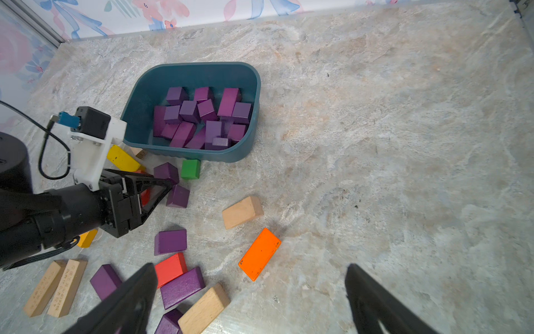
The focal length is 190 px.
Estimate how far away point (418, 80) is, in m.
0.342
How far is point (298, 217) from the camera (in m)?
0.300
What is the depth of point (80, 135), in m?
0.221
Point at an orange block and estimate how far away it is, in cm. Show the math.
Pixel: (259, 254)
Edges: (250, 247), (268, 261)
Apparent size = √((268 - 250)² + (261 - 247)²) = 23 px
True size ≈ 3.1 cm
Distance = focal length × true size / apparent size = 190 × 3.1 / 23 = 25.6 cm
